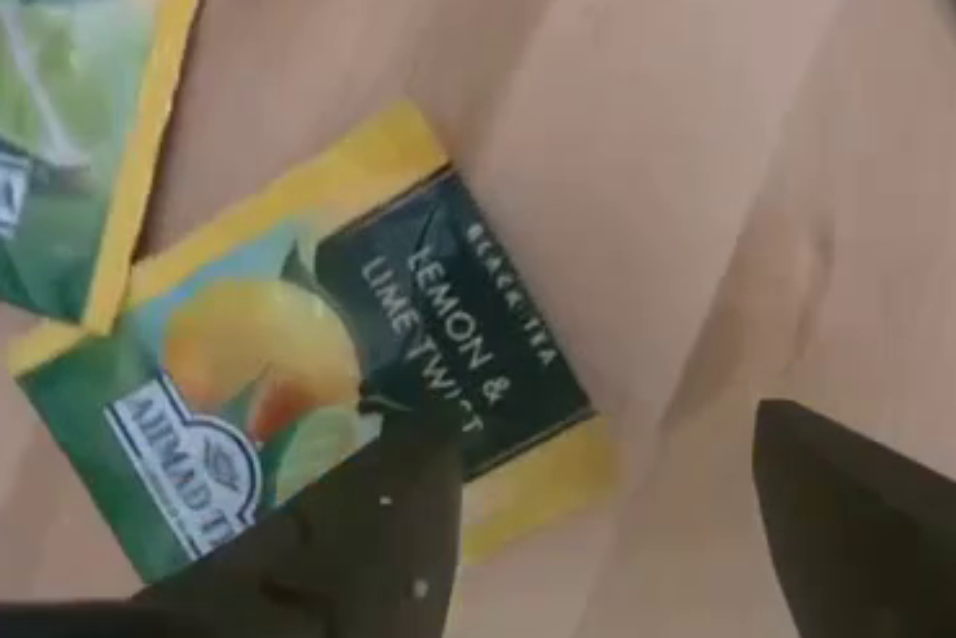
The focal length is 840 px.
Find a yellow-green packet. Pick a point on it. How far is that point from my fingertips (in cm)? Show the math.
Where the fingertips would meet: pixel (619, 437), depth: about 10.9 cm
Yellow-green packet: pixel (334, 316), depth: about 12.8 cm
Ahead = object depth - fingertip depth = 12.8 - 10.9 = 1.9 cm
Right of the fingertips: about -4.2 cm
Down from the fingertips: about -1.5 cm
Distance = sqrt(ahead^2 + right^2 + down^2) = sqrt(1.9^2 + (-4.2)^2 + (-1.5)^2) = 4.8 cm
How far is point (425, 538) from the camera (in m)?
0.08
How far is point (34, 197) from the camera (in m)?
0.13
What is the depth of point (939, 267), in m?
0.13
